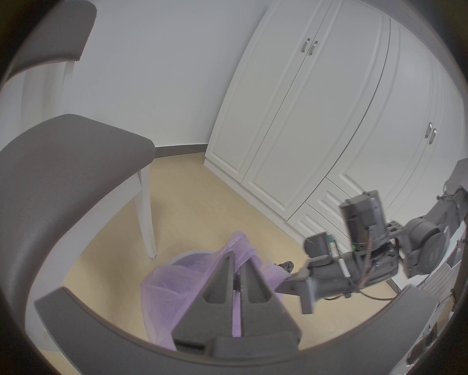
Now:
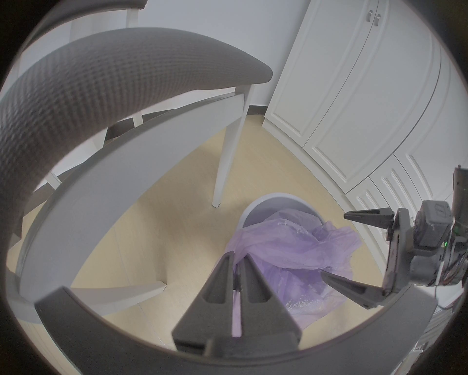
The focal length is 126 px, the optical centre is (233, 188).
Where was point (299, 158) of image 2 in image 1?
[239, 193]
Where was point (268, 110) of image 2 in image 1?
[208, 150]
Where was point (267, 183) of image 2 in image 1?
[204, 225]
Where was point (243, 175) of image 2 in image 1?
[180, 220]
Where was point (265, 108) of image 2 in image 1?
[206, 146]
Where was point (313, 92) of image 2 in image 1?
[245, 131]
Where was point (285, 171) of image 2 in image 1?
[224, 209]
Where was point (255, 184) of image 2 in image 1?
[192, 229]
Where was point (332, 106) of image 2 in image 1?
[263, 142]
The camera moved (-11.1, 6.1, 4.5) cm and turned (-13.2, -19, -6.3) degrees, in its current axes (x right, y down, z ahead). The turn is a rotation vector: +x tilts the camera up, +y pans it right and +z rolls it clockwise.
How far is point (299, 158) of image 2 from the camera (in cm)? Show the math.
Match in image 1: (239, 193)
Lens distortion: too large to triangulate
Depth ≈ 81.6 cm
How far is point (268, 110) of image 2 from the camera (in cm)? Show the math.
Match in image 1: (208, 150)
Lens distortion: too large to triangulate
Depth ≈ 85.2 cm
